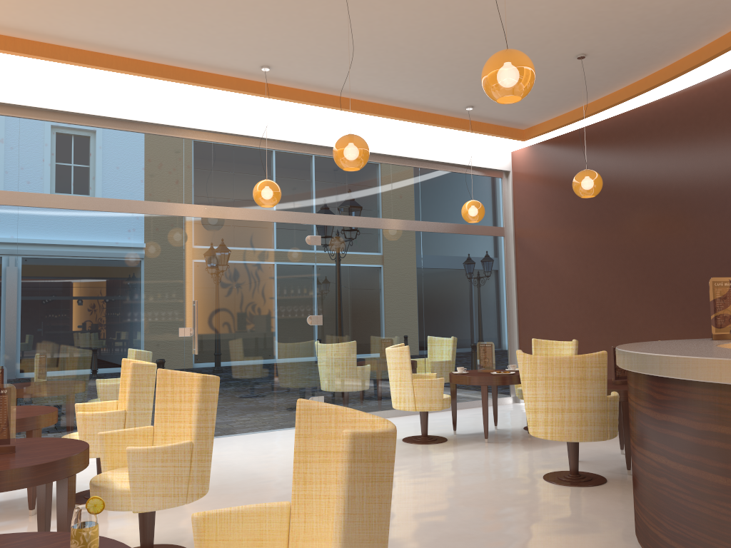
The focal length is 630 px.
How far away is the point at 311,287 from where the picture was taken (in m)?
7.87

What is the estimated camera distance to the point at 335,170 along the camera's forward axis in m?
8.18

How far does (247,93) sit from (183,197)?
4.50 ft

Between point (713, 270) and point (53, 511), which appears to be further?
point (713, 270)

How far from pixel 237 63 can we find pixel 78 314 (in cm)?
307

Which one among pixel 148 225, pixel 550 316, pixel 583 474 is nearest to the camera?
pixel 583 474

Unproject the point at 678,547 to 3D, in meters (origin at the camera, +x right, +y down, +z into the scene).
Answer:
(1.40, 1.22, 2.83)

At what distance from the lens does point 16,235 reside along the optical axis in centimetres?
626

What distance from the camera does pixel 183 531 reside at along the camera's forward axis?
3945 mm

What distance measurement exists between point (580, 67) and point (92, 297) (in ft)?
19.0

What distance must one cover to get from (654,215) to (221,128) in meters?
5.18

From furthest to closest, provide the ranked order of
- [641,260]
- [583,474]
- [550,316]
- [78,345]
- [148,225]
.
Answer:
[550,316], [641,260], [148,225], [78,345], [583,474]

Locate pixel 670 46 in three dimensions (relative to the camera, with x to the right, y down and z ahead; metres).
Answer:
(3.11, -2.32, 6.45)

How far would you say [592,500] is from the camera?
14.4 ft

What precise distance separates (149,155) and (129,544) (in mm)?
4480

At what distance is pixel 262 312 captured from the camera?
24.7 ft

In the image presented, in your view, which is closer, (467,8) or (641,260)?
(467,8)

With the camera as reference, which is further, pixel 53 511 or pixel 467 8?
pixel 467 8

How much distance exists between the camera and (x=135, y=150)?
6913mm

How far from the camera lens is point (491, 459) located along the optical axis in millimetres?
5721

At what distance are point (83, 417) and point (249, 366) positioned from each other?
9.70ft

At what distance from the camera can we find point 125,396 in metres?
5.18

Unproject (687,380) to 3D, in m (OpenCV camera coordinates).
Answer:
(1.40, 0.46, 2.76)
